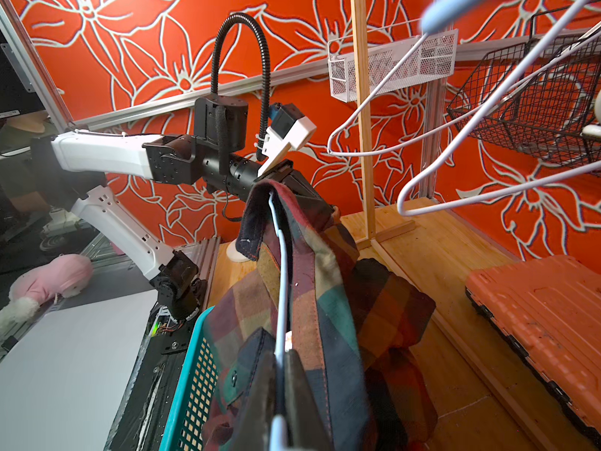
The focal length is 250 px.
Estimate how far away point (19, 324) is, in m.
0.70
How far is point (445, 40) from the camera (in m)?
0.54
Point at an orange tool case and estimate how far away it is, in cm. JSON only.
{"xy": [559, 311], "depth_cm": 38.9}
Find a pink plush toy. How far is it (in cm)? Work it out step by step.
Position in the image: (63, 276)
Opposite edges: (26, 272), (43, 303)
Size in pixels = √((43 − 26)² + (303 − 272)²) = 35 px
Real size ≈ 10.0 cm
Distance from the camera = focal length × real size ÷ size in pixels = 250 × 10.0 ÷ 35 = 71.4 cm
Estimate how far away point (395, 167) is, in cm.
83.7
